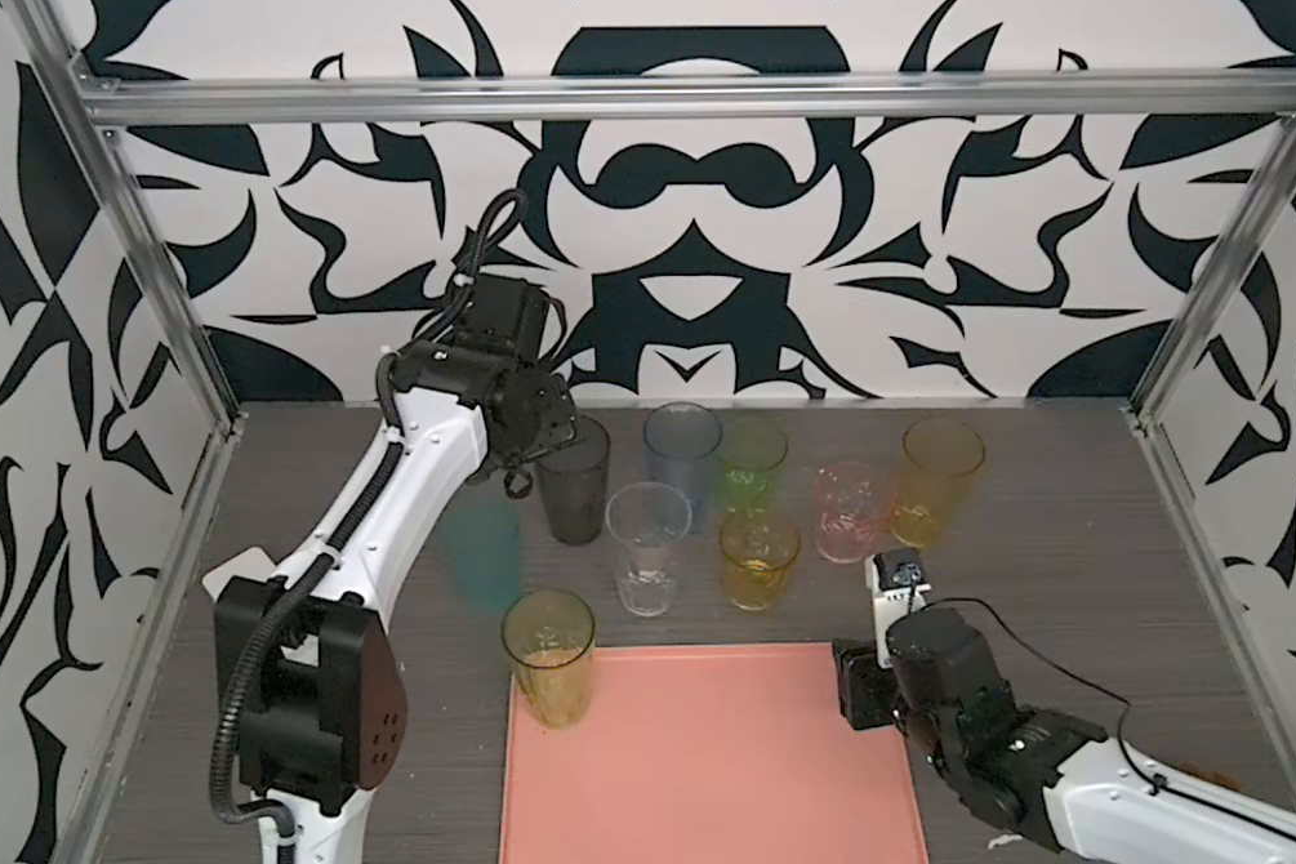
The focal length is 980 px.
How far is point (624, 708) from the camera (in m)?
1.022
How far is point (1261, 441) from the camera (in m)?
1.069
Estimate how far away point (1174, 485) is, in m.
1.234
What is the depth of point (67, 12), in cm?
90.6
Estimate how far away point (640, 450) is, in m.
1.019
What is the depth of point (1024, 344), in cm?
122.6
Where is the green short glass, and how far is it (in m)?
(751, 449), 1.077 m
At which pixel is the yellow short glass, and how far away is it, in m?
(760, 547), 1.052 m
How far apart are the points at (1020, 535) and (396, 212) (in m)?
0.796
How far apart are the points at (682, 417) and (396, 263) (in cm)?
37.8
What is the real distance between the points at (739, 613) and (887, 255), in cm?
45.1
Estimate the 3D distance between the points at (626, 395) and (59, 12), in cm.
71.2
